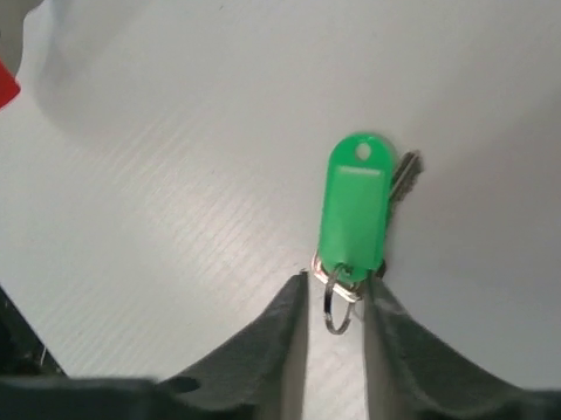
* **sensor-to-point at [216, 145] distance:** 19.1 centimetres
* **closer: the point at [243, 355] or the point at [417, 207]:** the point at [243, 355]
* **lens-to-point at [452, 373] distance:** 7.6 centimetres
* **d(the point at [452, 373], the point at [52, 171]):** 19.2 centimetres
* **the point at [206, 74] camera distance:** 19.2 centimetres
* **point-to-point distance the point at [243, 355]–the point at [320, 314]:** 9.1 centimetres
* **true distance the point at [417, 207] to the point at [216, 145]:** 7.7 centimetres
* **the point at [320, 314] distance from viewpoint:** 17.6 centimetres
